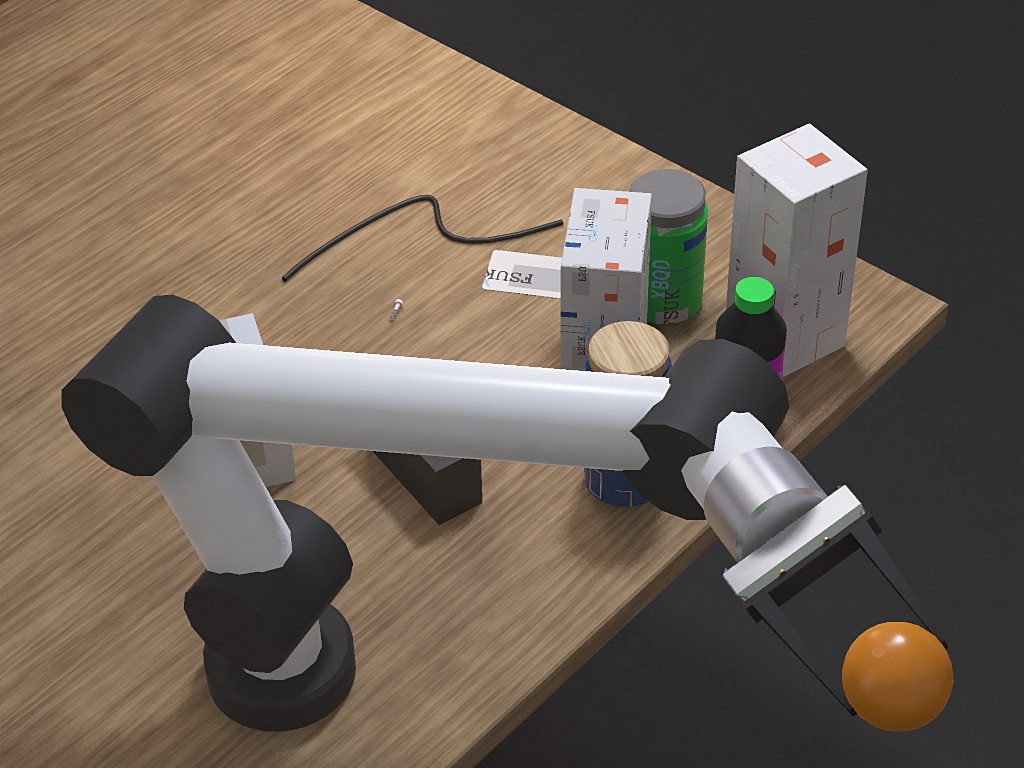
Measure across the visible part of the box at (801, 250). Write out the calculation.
Actual size ~ 10.3 cm
Endpoints: (731, 242), (855, 257)
Size in the image = sqrt((855 - 731)**2 + (257 - 242)**2) = 125 px
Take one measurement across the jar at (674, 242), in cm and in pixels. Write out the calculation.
Actual size ~ 13.5 cm
Endpoints: (664, 169), (685, 319)
Size in the image = sqrt((685 - 664)**2 + (319 - 169)**2) = 151 px
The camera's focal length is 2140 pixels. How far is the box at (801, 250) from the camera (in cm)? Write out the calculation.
Distance = focal length * actual size / size in the image = 2140 * 10.3 / 125 = 176.3 cm
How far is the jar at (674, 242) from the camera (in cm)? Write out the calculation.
Distance = focal length * actual size / size in the image = 2140 * 13.5 / 151 = 191.3 cm
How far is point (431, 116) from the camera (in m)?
2.097
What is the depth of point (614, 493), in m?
1.707
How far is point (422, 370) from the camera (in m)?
1.427
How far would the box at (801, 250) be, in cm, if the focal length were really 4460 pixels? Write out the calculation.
Distance = focal length * actual size / size in the image = 4460 * 10.3 / 125 = 367.5 cm
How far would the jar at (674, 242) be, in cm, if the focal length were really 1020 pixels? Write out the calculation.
Distance = focal length * actual size / size in the image = 1020 * 13.5 / 151 = 91.2 cm
